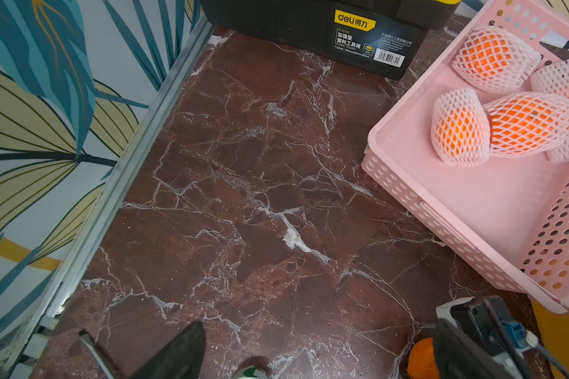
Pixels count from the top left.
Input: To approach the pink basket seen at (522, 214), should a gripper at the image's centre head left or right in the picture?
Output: right
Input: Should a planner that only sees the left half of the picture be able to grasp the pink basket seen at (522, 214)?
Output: no
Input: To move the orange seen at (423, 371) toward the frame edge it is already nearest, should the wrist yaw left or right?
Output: left
